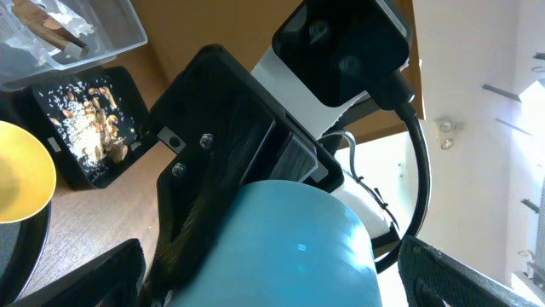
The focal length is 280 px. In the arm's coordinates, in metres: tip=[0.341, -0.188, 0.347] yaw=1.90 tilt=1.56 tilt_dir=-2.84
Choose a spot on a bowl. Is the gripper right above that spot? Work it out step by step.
Bowl: pixel (27, 166)
Spot straight below the gripper: left of the picture
Gap right in the picture ~ -0.008 m (as if seen from straight overhead; perspective puts the point's pixel right of the landing spot)
Gap up in the picture ~ 0.239 m
Picture right, in the arm's axes = (cos(yaw), sin(yaw)) = (cos(1.90), sin(1.90)) = (-0.323, 0.946)
Picture up, in the arm's axes = (-sin(yaw), cos(yaw)) = (-0.946, -0.323)
Move = gap right * picture right + gap up * picture up = -0.008 * (-0.323, 0.946) + 0.239 * (-0.946, -0.323) = (-0.224, -0.085) m
New position = tip + move = (0.341, -0.188) + (-0.224, -0.085) = (0.117, -0.273) m
Length of the move = sqrt((-0.224)**2 + (-0.085)**2) = 0.240 m
Lined up (within 0.02 m)? 0.240 >= 0.02, so no
